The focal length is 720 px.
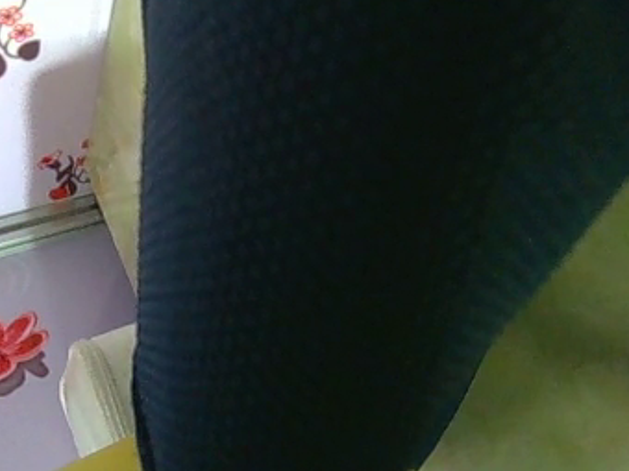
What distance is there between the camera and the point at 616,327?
247 mm

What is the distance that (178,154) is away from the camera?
6.0 cm

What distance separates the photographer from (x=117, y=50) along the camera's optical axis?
55.7 cm

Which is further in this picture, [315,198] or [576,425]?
[576,425]

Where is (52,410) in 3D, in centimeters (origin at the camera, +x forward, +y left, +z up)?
(70.7, 26.1, -17.6)

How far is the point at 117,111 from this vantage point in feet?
1.956

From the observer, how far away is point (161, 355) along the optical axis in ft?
0.215

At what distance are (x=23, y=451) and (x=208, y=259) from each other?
709 mm

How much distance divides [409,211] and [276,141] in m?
0.011

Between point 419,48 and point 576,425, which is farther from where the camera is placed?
point 576,425

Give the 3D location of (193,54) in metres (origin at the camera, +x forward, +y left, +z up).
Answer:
(0.057, 0.010, 0.015)

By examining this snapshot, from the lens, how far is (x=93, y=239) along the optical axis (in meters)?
0.801

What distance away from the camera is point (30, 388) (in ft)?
2.326

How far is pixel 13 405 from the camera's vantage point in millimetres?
696

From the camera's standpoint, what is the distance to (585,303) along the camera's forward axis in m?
0.254

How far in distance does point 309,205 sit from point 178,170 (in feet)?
0.041

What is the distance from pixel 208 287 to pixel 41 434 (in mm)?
711

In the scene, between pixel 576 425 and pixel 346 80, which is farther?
pixel 576 425

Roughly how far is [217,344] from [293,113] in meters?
0.021

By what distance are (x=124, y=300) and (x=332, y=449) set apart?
2.471 ft

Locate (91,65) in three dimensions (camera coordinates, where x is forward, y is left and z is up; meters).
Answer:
(0.597, 0.193, 0.147)
